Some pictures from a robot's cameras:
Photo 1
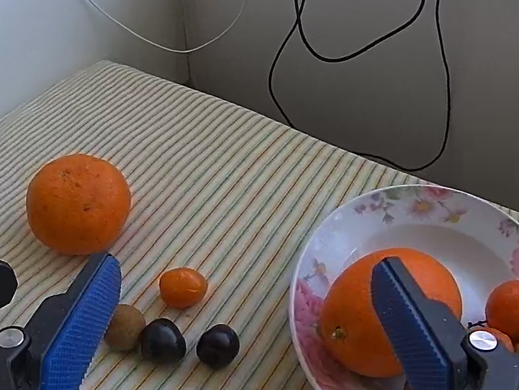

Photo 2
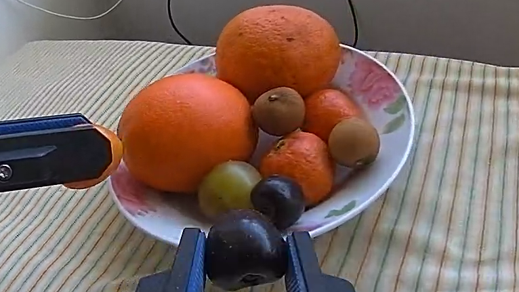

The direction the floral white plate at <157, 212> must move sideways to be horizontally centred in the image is right.
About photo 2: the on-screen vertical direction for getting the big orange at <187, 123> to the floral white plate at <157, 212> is down
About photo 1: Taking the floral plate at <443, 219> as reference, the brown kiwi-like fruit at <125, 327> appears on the left side in the photo.
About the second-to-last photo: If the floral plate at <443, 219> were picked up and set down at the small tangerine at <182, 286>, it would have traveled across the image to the left.
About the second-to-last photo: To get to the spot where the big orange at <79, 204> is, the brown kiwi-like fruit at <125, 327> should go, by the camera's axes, 3.8 centimeters to the left, 6.4 centimeters up and 3.6 centimeters forward.
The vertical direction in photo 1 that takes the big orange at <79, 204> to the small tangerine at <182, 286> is down.
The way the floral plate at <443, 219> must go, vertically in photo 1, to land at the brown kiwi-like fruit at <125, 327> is down.
